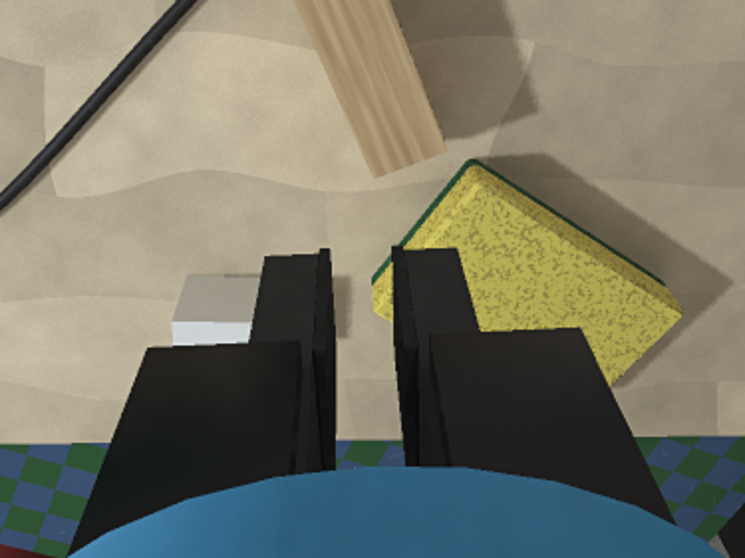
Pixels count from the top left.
To point right at the block at [215, 310], I need to shift 58 mm to the left and 106 mm down.
To point right at the block at [364, 50], I need to shift 4 mm to the right and 5 mm up.
Relative to my fingers, the sponge at [539, 271] is on my right.
The picture puts the block at [364, 50] at a depth of 253 mm.
Moving straight along its axis, the tool tip reaches the level of the sponge at [539, 271] after 153 mm.
